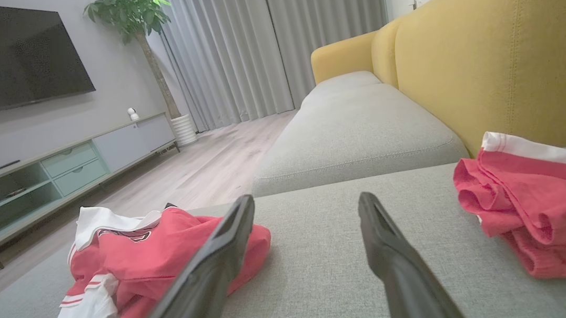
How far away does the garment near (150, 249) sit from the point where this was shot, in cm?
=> 24.0 cm or so.
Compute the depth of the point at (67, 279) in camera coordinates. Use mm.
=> Roughly 402 mm from the viewpoint.
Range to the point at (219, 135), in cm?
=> Roughly 362.2 cm.
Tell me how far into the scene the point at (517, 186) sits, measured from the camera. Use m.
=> Roughly 0.200 m.
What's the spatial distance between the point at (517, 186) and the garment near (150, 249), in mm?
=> It's about 329 mm.
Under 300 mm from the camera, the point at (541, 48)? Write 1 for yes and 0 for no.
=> 0
